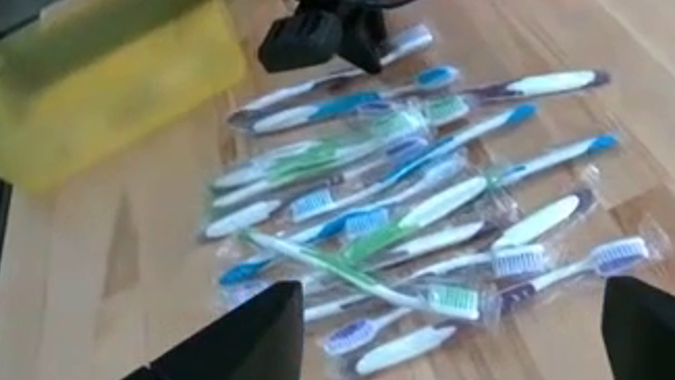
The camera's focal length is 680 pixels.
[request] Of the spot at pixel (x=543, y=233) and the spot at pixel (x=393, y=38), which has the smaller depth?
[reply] The spot at pixel (x=543, y=233)
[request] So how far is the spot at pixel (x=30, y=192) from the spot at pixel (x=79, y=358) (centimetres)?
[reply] About 21.7 cm
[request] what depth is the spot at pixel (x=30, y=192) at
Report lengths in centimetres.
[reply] About 63.9 cm
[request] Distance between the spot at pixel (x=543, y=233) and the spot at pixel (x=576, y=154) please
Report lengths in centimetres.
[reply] About 6.3 cm
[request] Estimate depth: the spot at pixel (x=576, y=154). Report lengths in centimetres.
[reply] About 41.9 cm
